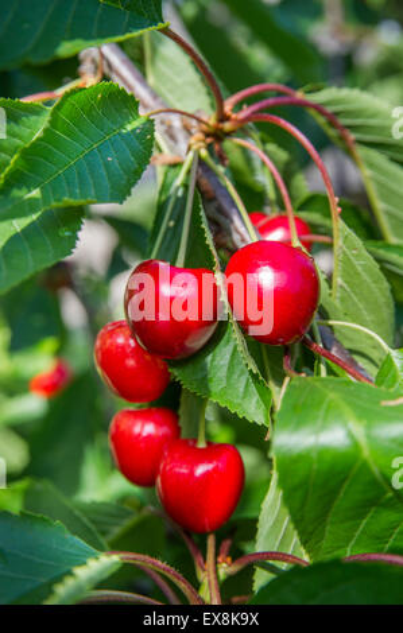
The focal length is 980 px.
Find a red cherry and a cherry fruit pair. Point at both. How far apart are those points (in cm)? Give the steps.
Red cherry: pixel (272, 291), depth: about 22.5 cm
Cherry fruit pair: pixel (178, 468), depth: about 24.8 cm
Difference in the image plane: about 4.9 cm
Depth difference = 24.8 - 22.5 = 2.3 cm
Straight-line distance = sqrt(difference in the image plane^2 + depth difference^2) = sqrt(4.9^2 + 2.3^2) = 5.4 cm
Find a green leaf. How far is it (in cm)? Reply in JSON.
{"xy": [360, 301], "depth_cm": 26.9}
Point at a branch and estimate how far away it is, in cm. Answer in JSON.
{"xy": [169, 136], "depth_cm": 28.1}
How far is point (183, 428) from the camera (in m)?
0.27
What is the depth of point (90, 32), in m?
0.23
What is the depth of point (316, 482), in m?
0.21
